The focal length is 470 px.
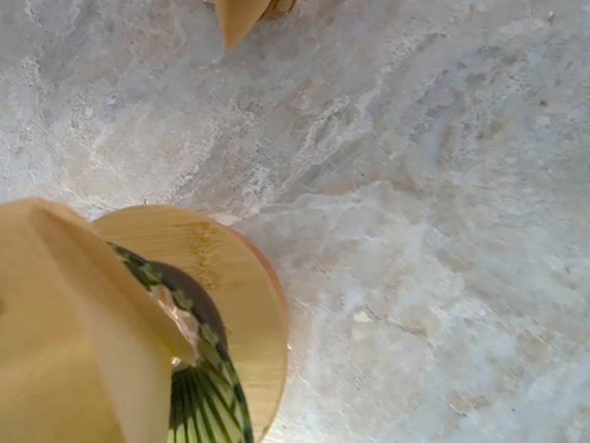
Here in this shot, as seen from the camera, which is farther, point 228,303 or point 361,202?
point 361,202

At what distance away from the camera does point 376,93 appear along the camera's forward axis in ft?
0.895

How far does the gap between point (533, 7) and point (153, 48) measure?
195 millimetres

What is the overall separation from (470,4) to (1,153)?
282 mm

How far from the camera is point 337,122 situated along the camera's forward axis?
0.272 meters

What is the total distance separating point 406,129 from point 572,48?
0.258ft

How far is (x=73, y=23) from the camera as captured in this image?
0.274m

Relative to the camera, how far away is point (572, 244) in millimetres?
272

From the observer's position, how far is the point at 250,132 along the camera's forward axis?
273mm

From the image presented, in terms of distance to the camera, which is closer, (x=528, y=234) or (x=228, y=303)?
(x=228, y=303)

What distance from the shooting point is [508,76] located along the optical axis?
0.894ft

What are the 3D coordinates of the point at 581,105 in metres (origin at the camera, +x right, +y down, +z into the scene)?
(0.127, -0.052, 0.272)

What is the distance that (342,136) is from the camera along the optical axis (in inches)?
10.72

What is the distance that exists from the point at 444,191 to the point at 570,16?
9.5 cm

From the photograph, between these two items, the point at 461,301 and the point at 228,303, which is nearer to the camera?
the point at 228,303

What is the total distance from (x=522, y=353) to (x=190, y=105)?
206 millimetres

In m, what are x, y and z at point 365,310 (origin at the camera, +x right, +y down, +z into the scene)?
(0.032, 0.043, 0.271)

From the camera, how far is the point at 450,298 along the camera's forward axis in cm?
27.2

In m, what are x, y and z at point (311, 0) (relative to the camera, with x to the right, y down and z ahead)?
(0.006, -0.115, 0.273)

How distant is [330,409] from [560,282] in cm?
12.3

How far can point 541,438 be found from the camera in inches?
10.66
